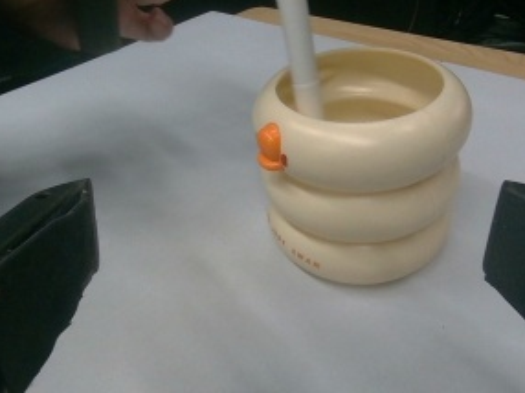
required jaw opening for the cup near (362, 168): 93 mm
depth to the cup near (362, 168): 164 mm
